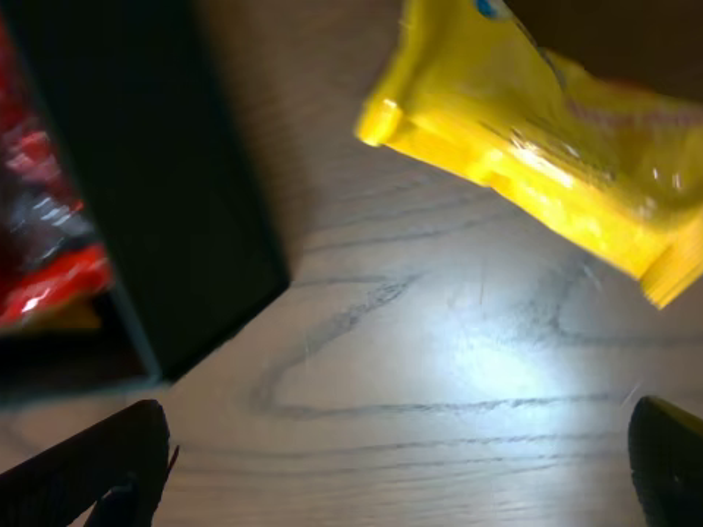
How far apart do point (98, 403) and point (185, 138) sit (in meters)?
0.184

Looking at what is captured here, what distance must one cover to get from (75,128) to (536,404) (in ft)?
0.609

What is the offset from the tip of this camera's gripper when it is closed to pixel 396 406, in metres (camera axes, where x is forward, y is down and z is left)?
(0.118, 0.030, -0.012)

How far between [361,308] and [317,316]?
0.021m

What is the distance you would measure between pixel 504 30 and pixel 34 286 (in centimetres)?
17.4

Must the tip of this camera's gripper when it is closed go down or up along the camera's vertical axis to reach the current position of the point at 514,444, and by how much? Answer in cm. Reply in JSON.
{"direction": "down", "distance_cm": 4.3}

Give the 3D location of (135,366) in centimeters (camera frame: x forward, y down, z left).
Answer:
(15.4, 3.2, 6.7)

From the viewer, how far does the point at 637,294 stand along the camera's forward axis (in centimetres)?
16.2

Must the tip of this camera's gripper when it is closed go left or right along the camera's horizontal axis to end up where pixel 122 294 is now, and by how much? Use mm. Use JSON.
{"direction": "left", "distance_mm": 70}

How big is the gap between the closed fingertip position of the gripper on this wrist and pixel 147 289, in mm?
86

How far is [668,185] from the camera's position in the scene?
0.119 metres

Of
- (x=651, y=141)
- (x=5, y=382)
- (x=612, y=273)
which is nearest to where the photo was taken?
(x=651, y=141)

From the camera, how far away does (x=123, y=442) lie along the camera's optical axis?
0.088 m

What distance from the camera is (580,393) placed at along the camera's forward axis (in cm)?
18.2

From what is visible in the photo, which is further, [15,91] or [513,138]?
[15,91]

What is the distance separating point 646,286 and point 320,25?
143 millimetres

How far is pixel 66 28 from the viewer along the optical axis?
0.135m

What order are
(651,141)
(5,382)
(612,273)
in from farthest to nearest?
(5,382)
(612,273)
(651,141)

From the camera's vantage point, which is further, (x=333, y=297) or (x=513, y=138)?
(x=333, y=297)

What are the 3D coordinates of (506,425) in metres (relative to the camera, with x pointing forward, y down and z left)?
(0.198, 0.069, -0.066)

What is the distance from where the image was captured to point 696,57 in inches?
5.31

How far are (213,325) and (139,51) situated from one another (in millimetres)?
91

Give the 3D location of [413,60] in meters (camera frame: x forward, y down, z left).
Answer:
(0.153, -0.066, -0.020)

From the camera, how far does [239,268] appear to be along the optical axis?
0.180 m

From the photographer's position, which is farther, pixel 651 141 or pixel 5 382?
pixel 5 382

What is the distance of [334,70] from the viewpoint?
17.3 cm

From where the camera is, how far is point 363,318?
0.666 feet
